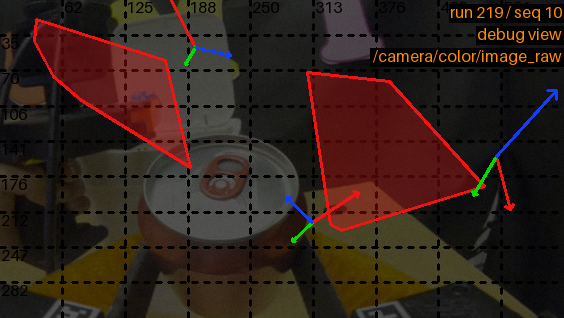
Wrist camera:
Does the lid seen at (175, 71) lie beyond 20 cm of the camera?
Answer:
yes
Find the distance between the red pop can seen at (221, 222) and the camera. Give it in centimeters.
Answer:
10.6 cm
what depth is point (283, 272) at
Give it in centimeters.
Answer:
13.3 cm
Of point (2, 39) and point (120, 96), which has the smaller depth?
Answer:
point (120, 96)
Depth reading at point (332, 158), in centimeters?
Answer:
83.3 cm
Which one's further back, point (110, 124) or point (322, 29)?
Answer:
point (322, 29)
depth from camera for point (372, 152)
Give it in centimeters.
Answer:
82.6 cm
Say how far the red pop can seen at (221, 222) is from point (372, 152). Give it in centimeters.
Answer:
76.6 cm
